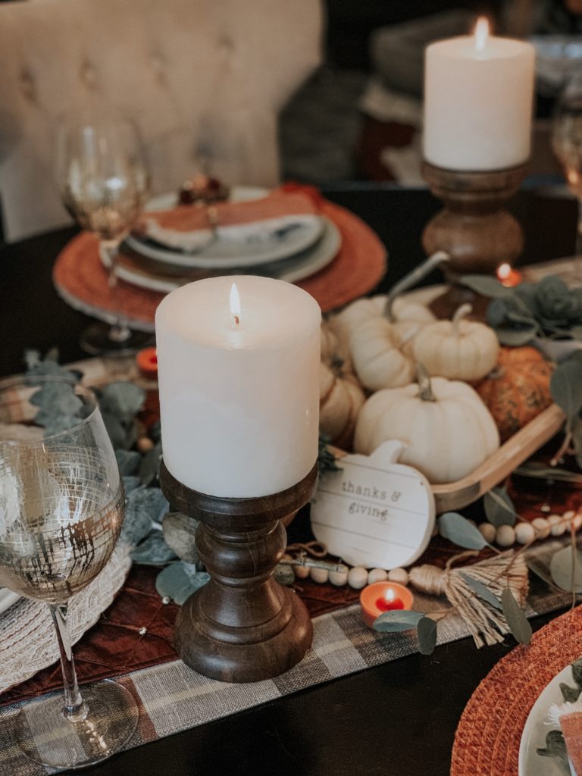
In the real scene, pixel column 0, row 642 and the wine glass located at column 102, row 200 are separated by fifty-four centimetres, point to point.
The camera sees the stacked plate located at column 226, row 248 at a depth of one hundred forty-six centimetres.
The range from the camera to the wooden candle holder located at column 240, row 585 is one hundred four centimetres.
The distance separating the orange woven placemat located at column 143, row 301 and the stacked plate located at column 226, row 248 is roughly ten centimetres.
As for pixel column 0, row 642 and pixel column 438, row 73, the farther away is pixel column 438, row 73.
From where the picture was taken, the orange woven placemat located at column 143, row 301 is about one hundred forty-four centimetres away.
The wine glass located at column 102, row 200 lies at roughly one hundred forty-four centimetres from the camera.
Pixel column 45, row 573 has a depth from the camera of ninety-eight centimetres.
